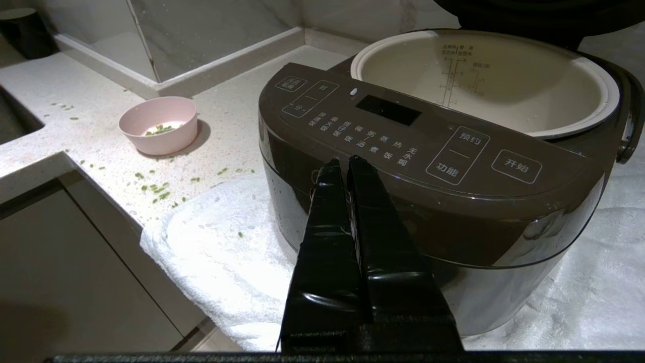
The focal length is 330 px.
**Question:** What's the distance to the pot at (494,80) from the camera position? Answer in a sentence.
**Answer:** In camera coordinates, the pot at (494,80) has a depth of 402 mm.

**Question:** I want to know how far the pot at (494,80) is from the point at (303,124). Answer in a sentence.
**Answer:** The segment joining the pot at (494,80) and the point at (303,124) has a length of 309 mm.

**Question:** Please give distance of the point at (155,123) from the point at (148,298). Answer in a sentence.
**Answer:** The point at (148,298) lies at a distance from the point at (155,123) of about 509 mm.

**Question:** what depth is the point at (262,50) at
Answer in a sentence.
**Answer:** The point at (262,50) has a depth from the camera of 731 mm.

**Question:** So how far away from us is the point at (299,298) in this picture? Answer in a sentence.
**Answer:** The point at (299,298) is at a depth of 74 mm.

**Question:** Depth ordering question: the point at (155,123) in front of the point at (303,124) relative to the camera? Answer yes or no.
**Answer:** no

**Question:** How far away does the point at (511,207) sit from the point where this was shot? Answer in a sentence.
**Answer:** The point at (511,207) has a depth from the camera of 157 mm.

